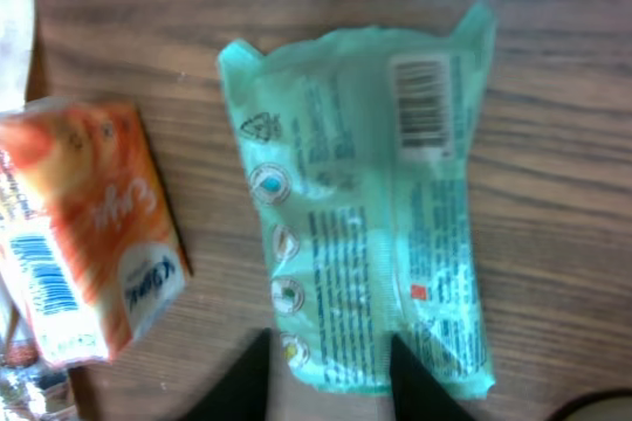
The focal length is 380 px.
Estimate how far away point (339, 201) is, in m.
0.110
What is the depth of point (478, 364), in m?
0.120
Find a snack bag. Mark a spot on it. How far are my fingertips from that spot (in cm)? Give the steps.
Where the fingertips would meet: at (333, 348), depth ≈ 9.5 cm
Snack bag: at (354, 107), depth ≈ 10.2 cm
Forward = object depth − fingertip depth = 10.2 − 9.5 = 0.7 cm
Right of the fingertips ≈ 0.6 cm
Down from the fingertips ≈ -6.2 cm
Total distance = √(forward² + right² + down²) = √(0.7² + 0.6² + (-6.2)²) = 6.3 cm
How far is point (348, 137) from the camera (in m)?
0.104
